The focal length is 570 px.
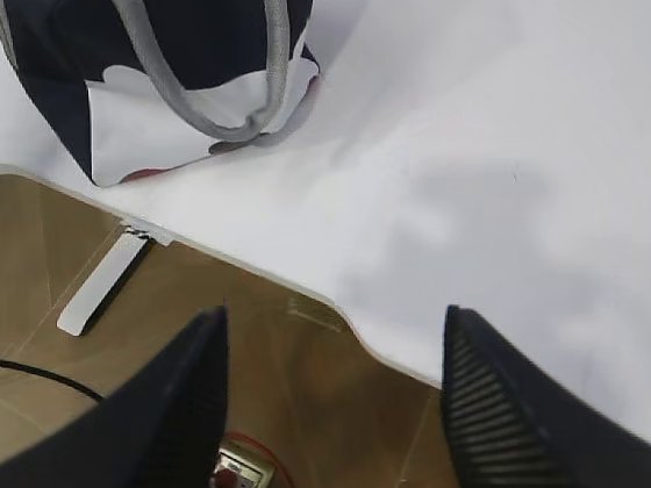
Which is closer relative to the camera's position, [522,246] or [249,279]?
[522,246]

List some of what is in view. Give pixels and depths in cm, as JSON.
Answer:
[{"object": "red button box", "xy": [231, 476], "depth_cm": 111.4}]

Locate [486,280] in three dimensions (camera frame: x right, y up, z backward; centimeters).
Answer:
(12.1, -2.8, -42.9)

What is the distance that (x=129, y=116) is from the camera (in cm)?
45.5

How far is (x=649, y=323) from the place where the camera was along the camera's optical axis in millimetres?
404

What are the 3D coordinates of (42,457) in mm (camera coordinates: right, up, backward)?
(-34, -26, -71)

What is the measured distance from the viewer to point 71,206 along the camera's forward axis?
147.3 cm

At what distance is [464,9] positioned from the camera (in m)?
0.58

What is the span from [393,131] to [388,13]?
0.16 metres

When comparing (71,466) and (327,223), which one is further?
(327,223)

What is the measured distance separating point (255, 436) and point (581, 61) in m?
0.96

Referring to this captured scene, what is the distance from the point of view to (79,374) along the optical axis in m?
1.27

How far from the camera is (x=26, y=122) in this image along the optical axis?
0.53 m

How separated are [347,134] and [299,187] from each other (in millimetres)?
70

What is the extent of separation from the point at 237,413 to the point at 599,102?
966 millimetres

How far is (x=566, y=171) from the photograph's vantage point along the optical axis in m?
0.47

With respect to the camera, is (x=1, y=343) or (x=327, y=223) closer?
(x=327, y=223)

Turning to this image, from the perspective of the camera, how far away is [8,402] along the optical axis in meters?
1.22
